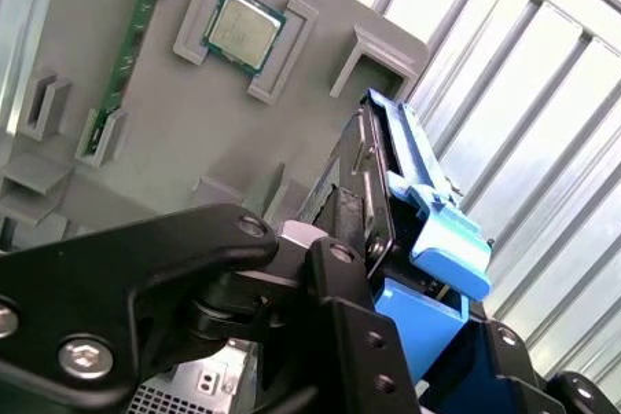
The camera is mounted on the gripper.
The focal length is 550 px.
The width across the processor chip works out to 3.5 cm.
The distance of the processor chip seen at (243, 30) from the grey holder seen at (32, 182) is about 15.6 cm.
